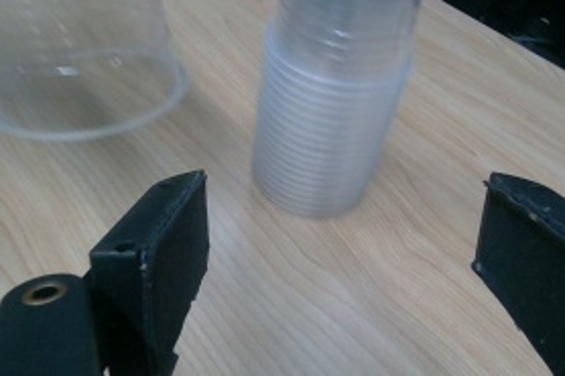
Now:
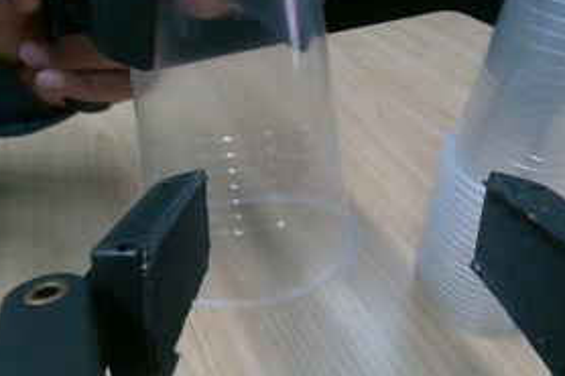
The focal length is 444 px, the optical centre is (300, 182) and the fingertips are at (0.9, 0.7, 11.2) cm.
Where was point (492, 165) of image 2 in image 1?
[307, 47]
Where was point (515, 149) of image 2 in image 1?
[324, 26]
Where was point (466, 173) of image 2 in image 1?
[288, 59]
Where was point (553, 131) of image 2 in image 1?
[356, 5]
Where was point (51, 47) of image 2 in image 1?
out of view
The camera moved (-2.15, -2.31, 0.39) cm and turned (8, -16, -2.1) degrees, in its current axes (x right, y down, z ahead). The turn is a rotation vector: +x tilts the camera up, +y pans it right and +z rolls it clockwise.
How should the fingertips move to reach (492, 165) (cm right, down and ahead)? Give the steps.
In image 1: (307, 47)
Lens distortion: small
Corrected for the turn = (307, 47) rotated by (-8, 16, 2.1) degrees = (437, 111)
Disparity in x = 437 - 492 = -55 px
Pixels from centre = 437 - 300 = 137 px
Depth = (focal length * move right - pixels from centre * move ahead) / disparity = (444 * (-2.15) - 137 * 0.39) / (-55) = (-954.6 - 53.43) / (-55) = -1008.03 / (-55) = 18.3 cm
Right of the camera = (x - centre x) * depth / focal length = (492 - 300) * 18.3 / 444 = 7.9 cm
Down from the camera = (y - centre y) * depth / focal length = (165 - 182) * 18.3 / 444 = -0.7 cm
Offset = (right, down, depth) - fingertips = (7.9, -0.7, 18.3) - (0.9, 0.7, 11.2) = (7.0, -1.4, 7.1) cm
Between the fingers? no
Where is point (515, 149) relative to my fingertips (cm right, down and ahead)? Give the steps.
In image 1: (324, 26)
Lens distortion: small
Corrected for the turn = (324, 26) rotated by (-8, 16, 2.1) degrees = (455, 90)
Disparity in x = 455 - 515 = -60 px
Pixels from centre = 455 - 300 = 155 px
Depth = (focal length * move right - pixels from centre * move ahead) / disparity = (444 * (-2.15) - 155 * 0.39) / (-60) = (-954.6 - 60.45) / (-60) = -1015.05 / (-60) = 16.9 cm
Right of the camera = (x - centre x) * depth / focal length = (515 - 300) * 16.9 / 444 = 8.2 cm
Down from the camera = (y - centre y) * depth / focal length = (149 - 182) * 16.9 / 444 = -1.3 cm
Offset = (right, down, depth) - fingertips = (8.2, -1.3, 16.9) - (0.9, 0.7, 11.2) = (7.3, -2.0, 5.7) cm
Between the fingers? no
